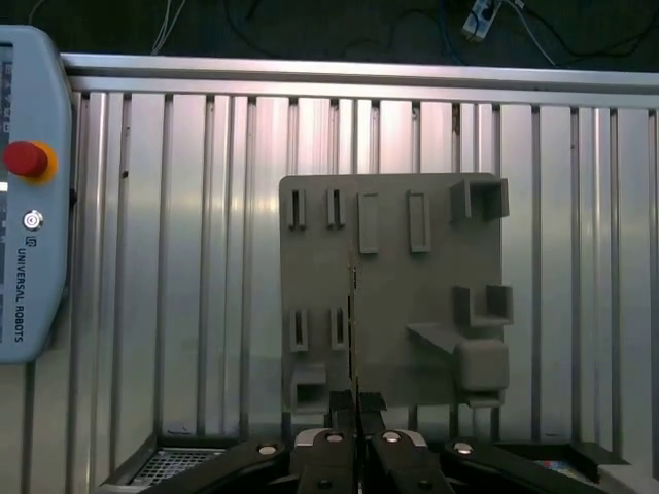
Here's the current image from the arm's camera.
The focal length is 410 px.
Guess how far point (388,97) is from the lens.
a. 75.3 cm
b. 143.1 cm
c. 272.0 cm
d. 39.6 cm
d
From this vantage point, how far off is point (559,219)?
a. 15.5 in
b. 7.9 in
a
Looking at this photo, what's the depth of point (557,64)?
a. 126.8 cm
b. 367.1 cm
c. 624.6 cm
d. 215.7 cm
a
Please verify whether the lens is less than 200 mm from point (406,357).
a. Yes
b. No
b
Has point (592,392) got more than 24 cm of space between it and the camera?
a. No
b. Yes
b
